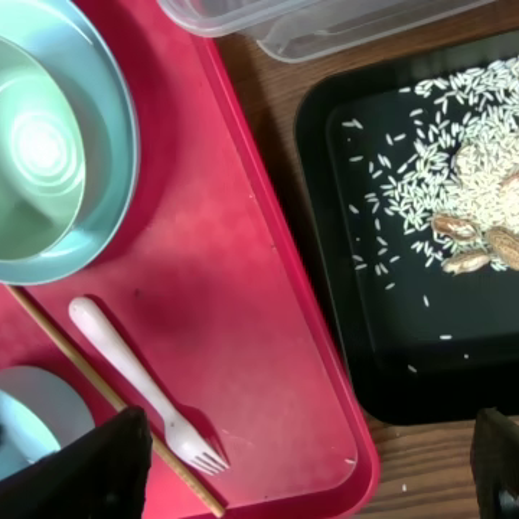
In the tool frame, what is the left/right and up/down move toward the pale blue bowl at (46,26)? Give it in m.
Shift 0.146 metres left and 0.081 metres up.
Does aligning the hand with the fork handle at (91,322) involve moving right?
no
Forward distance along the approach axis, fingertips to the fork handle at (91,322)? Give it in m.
About 0.192 metres along the axis.
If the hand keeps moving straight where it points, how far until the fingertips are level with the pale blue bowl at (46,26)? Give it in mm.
212 millimetres or so.
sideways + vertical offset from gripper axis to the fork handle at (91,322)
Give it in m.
It's 0.147 metres left and 0.096 metres down.
